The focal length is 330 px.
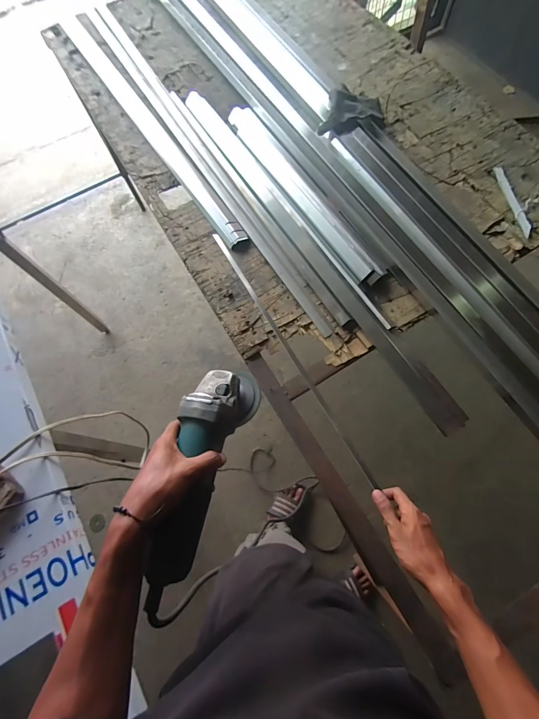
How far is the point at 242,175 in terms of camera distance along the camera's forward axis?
2.748ft

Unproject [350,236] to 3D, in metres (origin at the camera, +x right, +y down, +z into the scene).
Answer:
(0.181, -0.276, 0.739)

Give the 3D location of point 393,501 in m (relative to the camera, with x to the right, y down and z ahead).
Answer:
(0.193, 0.221, 0.514)

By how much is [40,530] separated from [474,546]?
130.2 centimetres

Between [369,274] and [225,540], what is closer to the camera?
[369,274]

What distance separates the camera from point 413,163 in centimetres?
81.6

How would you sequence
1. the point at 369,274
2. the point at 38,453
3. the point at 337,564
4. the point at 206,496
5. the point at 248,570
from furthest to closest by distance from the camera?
the point at 337,564, the point at 369,274, the point at 38,453, the point at 248,570, the point at 206,496

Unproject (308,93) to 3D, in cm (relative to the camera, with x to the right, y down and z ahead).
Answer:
(10.7, -72.3, 89.8)

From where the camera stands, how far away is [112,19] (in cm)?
109.9

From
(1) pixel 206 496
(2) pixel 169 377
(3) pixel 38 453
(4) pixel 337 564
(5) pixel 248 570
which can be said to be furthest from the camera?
(2) pixel 169 377

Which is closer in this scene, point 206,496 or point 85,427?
point 206,496

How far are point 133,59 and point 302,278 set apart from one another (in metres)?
0.941

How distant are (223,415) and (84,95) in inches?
44.70

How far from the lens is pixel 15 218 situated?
5.987 ft

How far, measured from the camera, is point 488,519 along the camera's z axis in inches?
45.36

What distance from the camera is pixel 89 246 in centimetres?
176.7

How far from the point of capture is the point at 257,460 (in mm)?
1385

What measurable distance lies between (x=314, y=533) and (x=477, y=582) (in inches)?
21.84

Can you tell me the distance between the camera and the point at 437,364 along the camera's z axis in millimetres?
1347

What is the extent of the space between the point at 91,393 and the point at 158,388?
10.87 inches

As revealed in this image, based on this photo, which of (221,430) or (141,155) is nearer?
(221,430)

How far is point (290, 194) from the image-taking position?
2.617 ft

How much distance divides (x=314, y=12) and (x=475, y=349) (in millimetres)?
1195
